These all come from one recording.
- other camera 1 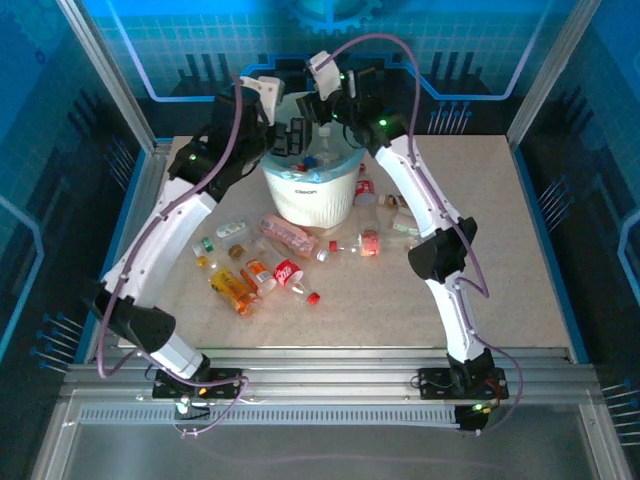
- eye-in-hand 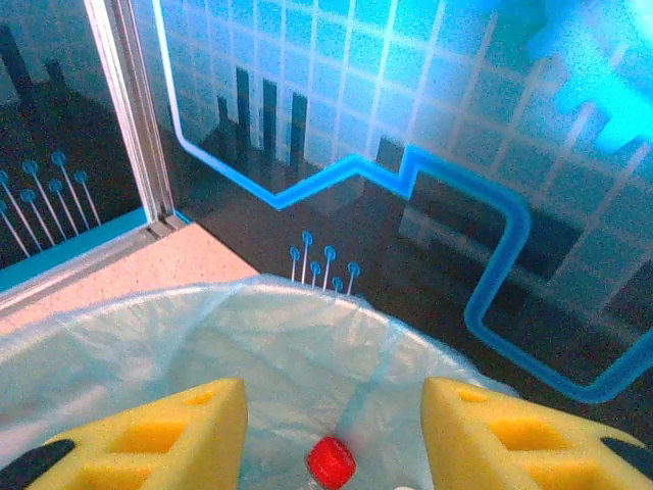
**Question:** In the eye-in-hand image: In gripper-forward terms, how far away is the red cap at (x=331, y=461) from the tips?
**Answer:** Approx. 4.0 inches.

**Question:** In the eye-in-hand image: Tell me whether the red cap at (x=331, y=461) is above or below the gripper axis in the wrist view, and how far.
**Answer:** Down by 6.5 inches.

